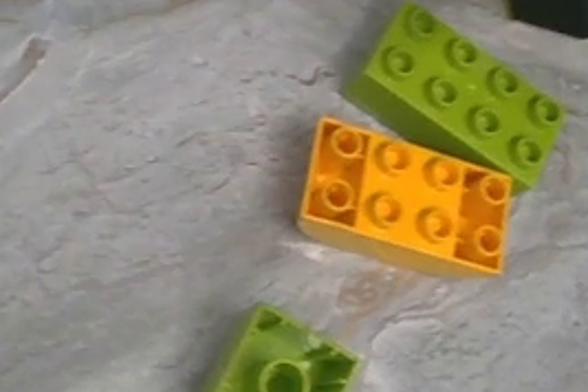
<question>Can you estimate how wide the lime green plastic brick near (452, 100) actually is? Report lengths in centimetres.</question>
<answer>Best guess: 3.4 centimetres.</answer>
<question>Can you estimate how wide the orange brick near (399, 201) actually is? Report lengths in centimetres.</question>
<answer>Best guess: 3.4 centimetres.</answer>
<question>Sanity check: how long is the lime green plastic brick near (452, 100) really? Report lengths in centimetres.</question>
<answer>I'd say 6.2 centimetres.</answer>
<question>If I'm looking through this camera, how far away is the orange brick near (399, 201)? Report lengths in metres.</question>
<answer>Depth: 0.246 metres.</answer>
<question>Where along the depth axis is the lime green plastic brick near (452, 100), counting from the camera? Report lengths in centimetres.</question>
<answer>26.0 centimetres or so.</answer>
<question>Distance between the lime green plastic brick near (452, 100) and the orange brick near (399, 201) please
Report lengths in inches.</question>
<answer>I'd say 1.5 inches.</answer>
